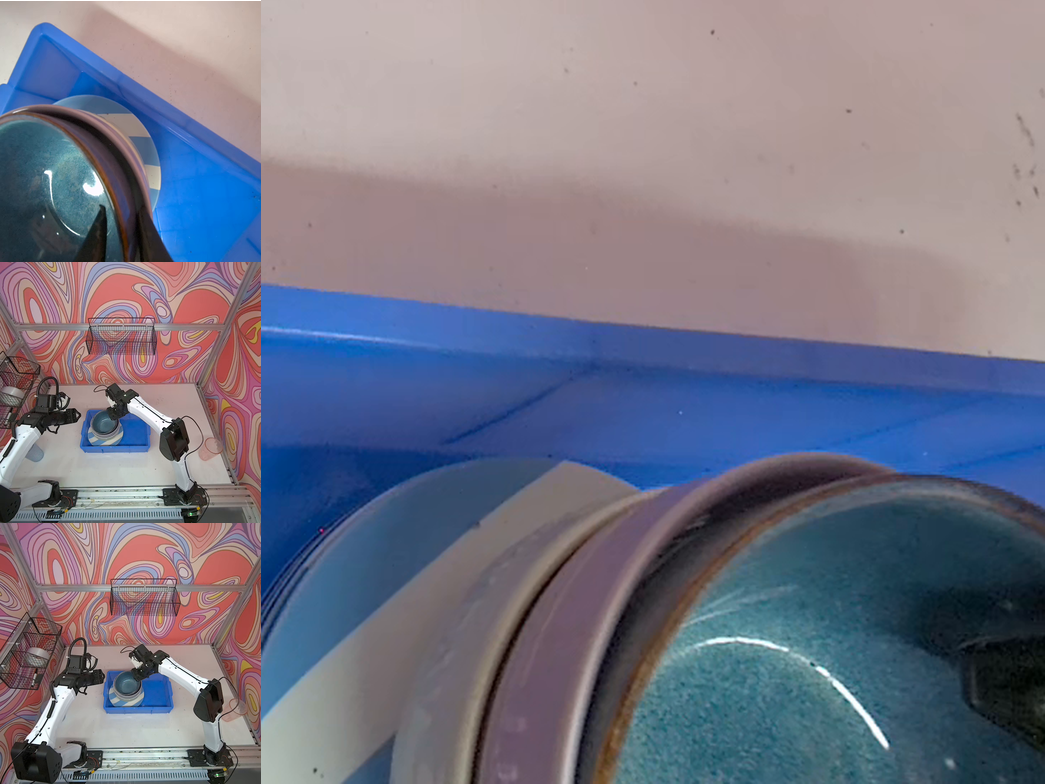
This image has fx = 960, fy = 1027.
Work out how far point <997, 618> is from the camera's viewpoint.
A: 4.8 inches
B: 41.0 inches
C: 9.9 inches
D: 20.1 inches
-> C
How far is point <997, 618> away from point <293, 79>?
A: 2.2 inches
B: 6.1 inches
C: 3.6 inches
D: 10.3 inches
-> D
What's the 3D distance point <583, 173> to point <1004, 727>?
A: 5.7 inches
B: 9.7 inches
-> B
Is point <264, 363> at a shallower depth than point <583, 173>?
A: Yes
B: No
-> A
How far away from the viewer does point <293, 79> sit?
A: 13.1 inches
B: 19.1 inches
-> A
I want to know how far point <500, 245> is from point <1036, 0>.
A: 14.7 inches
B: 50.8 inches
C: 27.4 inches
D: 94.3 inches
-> A
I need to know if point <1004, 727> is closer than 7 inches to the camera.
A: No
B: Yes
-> A
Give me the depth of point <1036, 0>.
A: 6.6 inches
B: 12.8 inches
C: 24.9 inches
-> C
